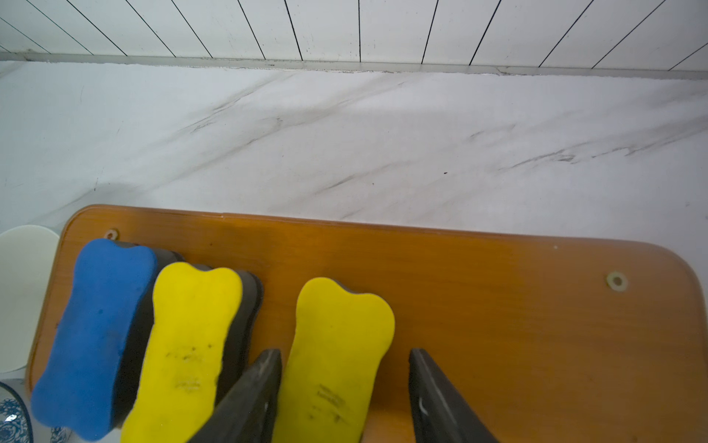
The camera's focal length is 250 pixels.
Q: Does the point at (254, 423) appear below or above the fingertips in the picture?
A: below
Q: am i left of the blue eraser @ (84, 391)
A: no
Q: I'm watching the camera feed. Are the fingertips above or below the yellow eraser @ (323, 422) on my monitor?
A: above
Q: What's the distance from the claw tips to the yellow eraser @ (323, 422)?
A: approx. 21 millimeters
